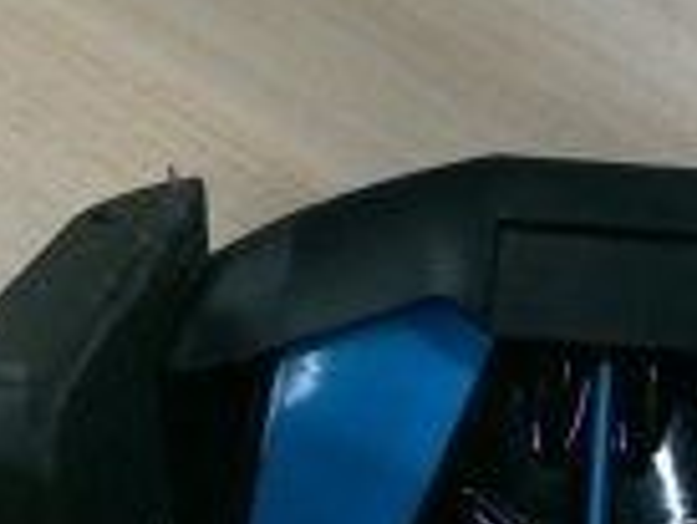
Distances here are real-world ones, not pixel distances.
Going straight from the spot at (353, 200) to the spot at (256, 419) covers 17 millimeters.
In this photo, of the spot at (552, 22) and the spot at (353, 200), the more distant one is the spot at (552, 22).
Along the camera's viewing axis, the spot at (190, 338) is 82 millimeters out.
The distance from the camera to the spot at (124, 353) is 78 millimeters.
